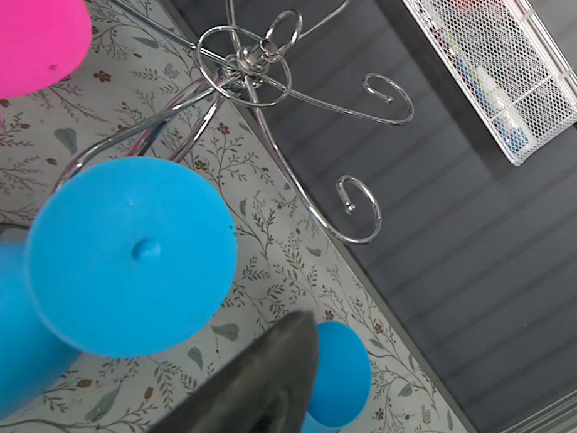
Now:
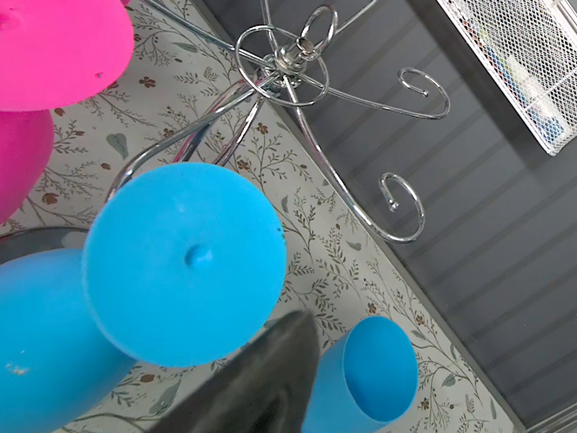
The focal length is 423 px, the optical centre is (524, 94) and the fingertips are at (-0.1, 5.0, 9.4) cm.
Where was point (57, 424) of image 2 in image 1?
out of view
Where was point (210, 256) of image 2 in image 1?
[158, 251]
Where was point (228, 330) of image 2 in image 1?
[173, 325]
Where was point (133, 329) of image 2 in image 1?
[77, 319]
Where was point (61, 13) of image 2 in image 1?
[15, 4]
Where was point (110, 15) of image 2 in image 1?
[66, 7]
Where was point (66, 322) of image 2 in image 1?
[2, 315]
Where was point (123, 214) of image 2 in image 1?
[71, 205]
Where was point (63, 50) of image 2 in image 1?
[15, 41]
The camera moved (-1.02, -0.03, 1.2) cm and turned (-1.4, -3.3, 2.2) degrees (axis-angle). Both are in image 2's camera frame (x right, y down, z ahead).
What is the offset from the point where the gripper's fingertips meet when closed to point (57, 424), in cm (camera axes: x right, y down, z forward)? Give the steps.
In image 1: out of view, so can't triangulate
Estimated depth ≈ 18.8 cm
Right of the camera ≈ -20.8 cm
Down from the camera ≈ 13.8 cm
From the fingertips = (right, down, depth) − fingertips = (-20.8, 13.8, 18.8) − (-0.1, 5.0, 9.4) = (-20.7, 8.8, 9.4) cm
Would the fingertips close on that exact spot? no
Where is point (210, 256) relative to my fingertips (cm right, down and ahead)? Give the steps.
In image 1: (158, 251)
Lens distortion: small
With the camera's turn undone = (158, 251) rotated by (1.4, 3.3, -2.2) degrees = (207, 245)
Parallax in y = 245 − 256 = -11 px
Pixels from centre = 245 − 94 = 151 px
Depth = (focal length × move down − pixels from centre × move ahead) / parallax = (423 × (-0.03) − 151 × 1.2) / (-11) = (-12.69 − 181.2) / (-11) = -193.89 / (-11) = 17.6 cm
Right of the camera ≈ -13.1 cm
Down from the camera ≈ 6.3 cm
From the fingertips = (right, down, depth) − fingertips = (-13.1, 6.3, 17.6) − (-0.1, 5.0, 9.4) = (-13.0, 1.3, 8.2) cm
Would the fingertips close on that exact spot? no
